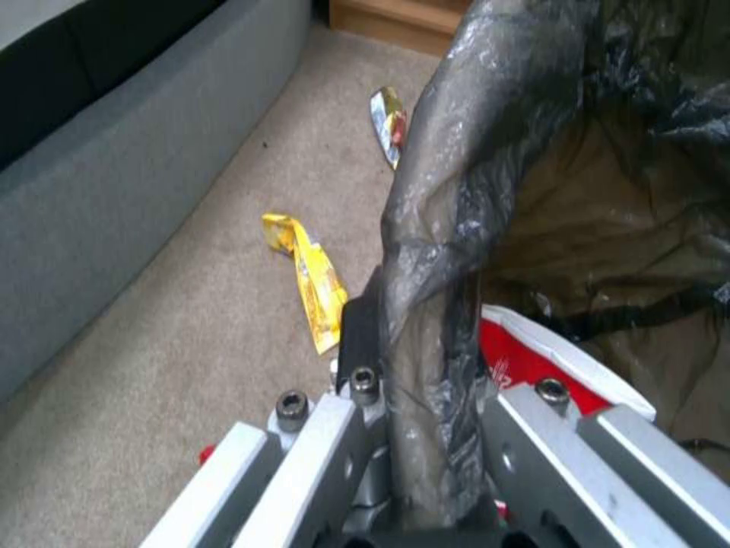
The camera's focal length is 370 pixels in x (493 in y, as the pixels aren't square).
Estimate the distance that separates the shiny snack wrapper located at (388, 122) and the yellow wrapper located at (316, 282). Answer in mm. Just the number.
336
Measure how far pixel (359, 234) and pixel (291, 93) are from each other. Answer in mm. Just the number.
367
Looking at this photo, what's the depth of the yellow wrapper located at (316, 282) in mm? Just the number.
510
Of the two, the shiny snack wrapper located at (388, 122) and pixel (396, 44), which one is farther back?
pixel (396, 44)
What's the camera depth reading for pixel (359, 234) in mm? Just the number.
621
